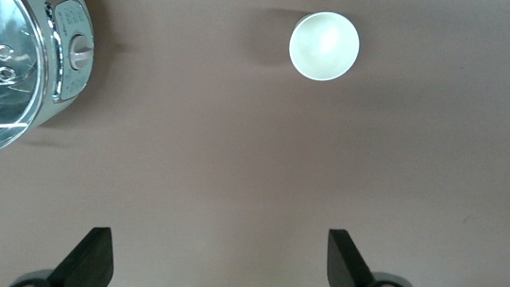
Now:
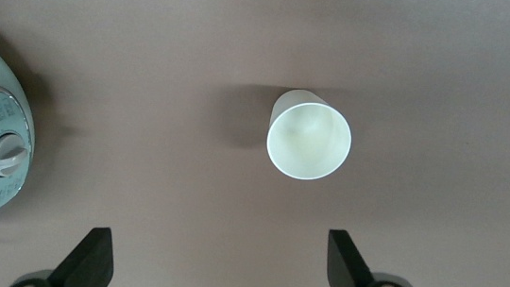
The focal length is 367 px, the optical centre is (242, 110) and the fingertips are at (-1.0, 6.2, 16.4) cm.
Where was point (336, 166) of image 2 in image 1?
[345, 70]
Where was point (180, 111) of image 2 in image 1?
[215, 31]
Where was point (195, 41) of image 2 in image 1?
out of view
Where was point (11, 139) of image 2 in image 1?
[82, 39]
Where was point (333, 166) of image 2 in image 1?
[342, 70]
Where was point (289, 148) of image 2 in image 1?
[307, 60]
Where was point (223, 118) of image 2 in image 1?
[251, 37]
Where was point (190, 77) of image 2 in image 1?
[224, 1]
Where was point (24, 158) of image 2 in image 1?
[90, 56]
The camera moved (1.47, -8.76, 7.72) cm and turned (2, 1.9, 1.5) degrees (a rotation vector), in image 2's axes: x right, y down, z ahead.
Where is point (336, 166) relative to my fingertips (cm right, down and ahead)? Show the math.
Same point in image 1: (345, 70)
Lens distortion: small
With the camera's turn undone = (345, 70) rotated by (-2, -1.9, -1.5) degrees = (331, 81)
Disparity in y = 81 - 166 = -85 px
Pixels from centre = 81 - 110 = -29 px
Depth = (focal length * move down - pixels from centre * move ahead) / disparity = (367 * (-8.76) - (-29) * 7.72) / (-85) = (-3214.92 - (-223.88)) / (-85) = -2991.04 / (-85) = 35.2 cm
Right of the camera = (x - centre x) * depth / focal length = (336 - 242) * 35.2 / 367 = 9.0 cm
Down from the camera = (y - centre y) * depth / focal length = (166 - 110) * 35.2 / 367 = 5.4 cm
Offset = (right, down, depth) - fingertips = (9.0, 5.4, 35.2) - (-1.0, 6.2, 16.4) = (10.0, -0.8, 18.8) cm
Between the fingers? no
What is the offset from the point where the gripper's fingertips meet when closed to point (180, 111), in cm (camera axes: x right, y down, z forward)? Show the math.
Same point in image 1: (215, 31)
Lens distortion: small
With the camera's turn undone = (215, 31) rotated by (-2, -1.9, -1.5) degrees = (201, 45)
Disparity in y = 45 - 111 = -66 px
Pixels from centre = 45 - 110 = -65 px
Depth = (focal length * move down - pixels from centre * move ahead) / disparity = (367 * (-8.76) - (-65) * 7.72) / (-66) = (-3214.92 - (-501.8)) / (-66) = -2713.12 / (-66) = 41.1 cm
Right of the camera = (x - centre x) * depth / focal length = (180 - 242) * 41.1 / 367 = -6.9 cm
Down from the camera = (y - centre y) * depth / focal length = (111 - 110) * 41.1 / 367 = 0.1 cm
Offset = (right, down, depth) - fingertips = (-6.9, 0.1, 41.1) - (-1.0, 6.2, 16.4) = (-5.9, -6.1, 24.7) cm
Between the fingers? no
